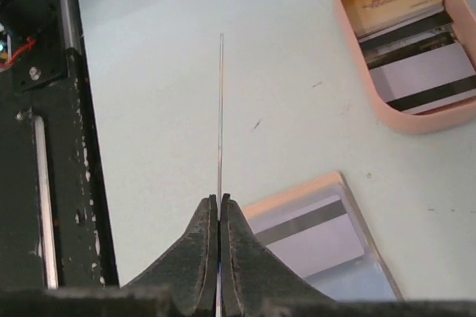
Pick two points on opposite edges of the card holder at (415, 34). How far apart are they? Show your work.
Real span ~ 10.7 cm
Edge pixels: (353, 59), (473, 13)
Span in the image = sqrt((473 - 353)**2 + (59 - 13)**2) = 129 px
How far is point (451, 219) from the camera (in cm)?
34.9
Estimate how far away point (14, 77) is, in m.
0.523
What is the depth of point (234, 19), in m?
0.481
